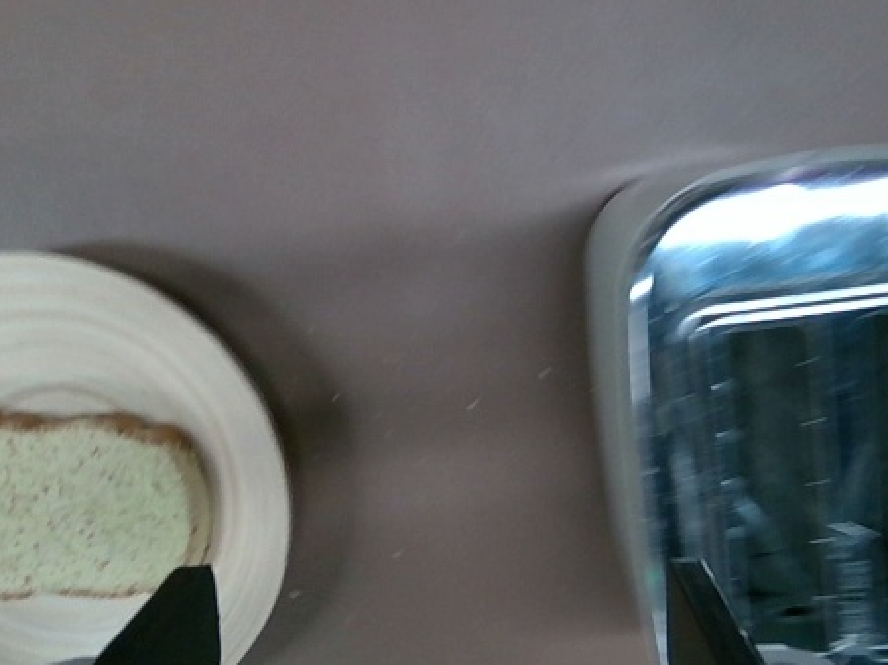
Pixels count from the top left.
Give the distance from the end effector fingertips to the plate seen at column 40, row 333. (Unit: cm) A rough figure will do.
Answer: I estimate 39 centimeters.
